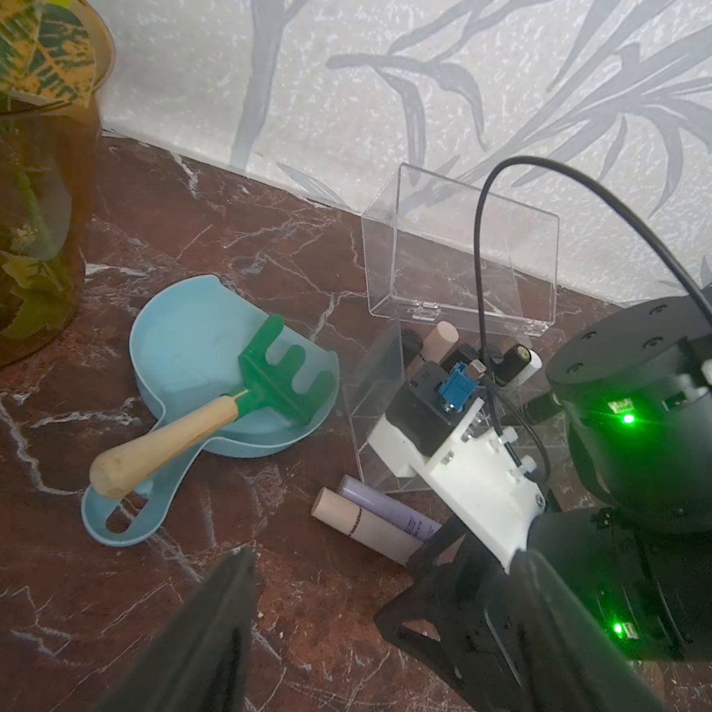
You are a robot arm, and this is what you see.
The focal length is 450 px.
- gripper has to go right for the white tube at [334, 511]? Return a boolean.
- false
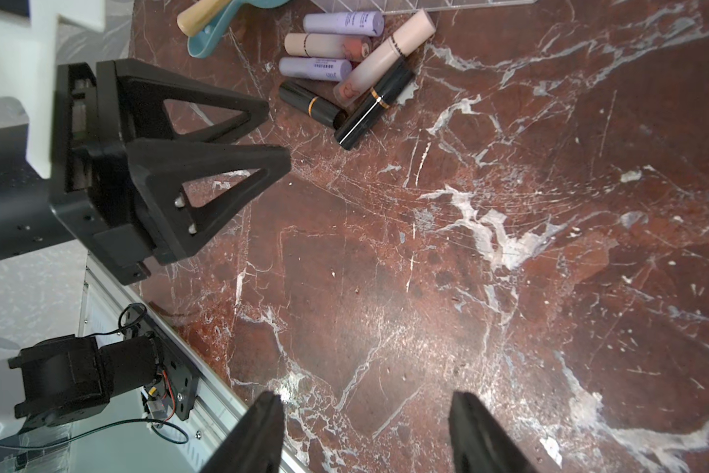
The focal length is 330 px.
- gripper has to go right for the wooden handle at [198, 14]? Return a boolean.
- false
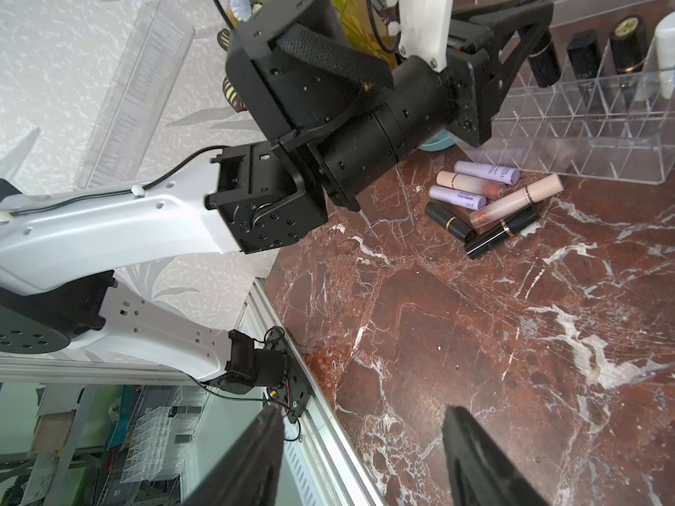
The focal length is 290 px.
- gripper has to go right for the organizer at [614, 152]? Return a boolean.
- true
